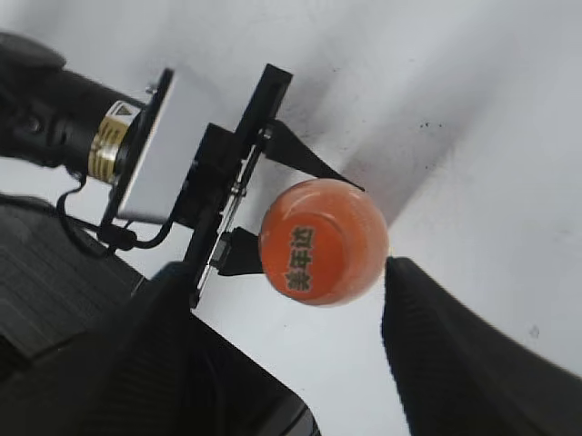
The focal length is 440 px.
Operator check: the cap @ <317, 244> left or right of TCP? right
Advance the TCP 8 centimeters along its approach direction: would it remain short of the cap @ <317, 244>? no
